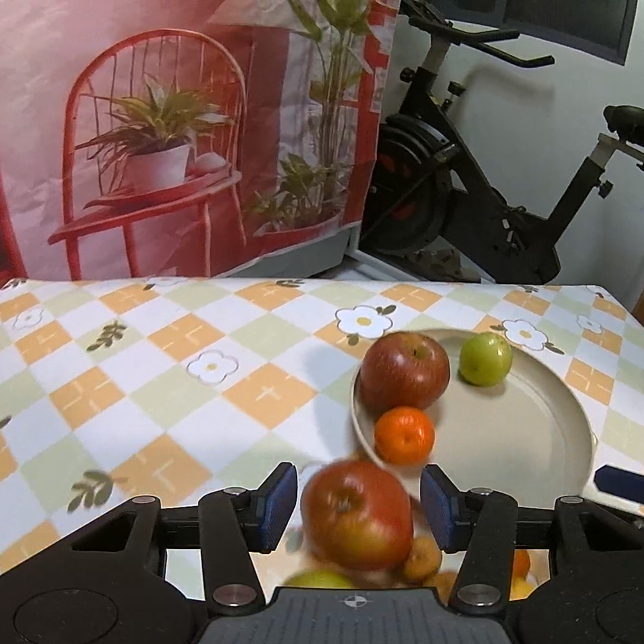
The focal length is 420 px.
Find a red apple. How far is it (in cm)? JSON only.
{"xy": [354, 507], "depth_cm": 19.7}
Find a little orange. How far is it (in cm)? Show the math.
Pixel: (403, 431)
Opposite edges: (374, 435), (434, 435)
Size in the image = 434 - 374 = 60 px
Real size: about 4.0 cm
Distance from the camera = focal length * real size / size in the image = 420 * 4.0 / 60 = 28.0 cm
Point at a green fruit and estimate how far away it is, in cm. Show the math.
Pixel: (486, 356)
Opposite edges: (486, 331), (486, 386)
Size in the image = 386 - 331 = 55 px
Real size: about 4.6 cm
Distance from the camera = focal length * real size / size in the image = 420 * 4.6 / 55 = 35.1 cm
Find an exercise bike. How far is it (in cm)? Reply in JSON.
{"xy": [412, 206], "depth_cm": 127.9}
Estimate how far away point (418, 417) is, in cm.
27.0
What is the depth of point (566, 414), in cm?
32.0
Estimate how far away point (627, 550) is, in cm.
6.4
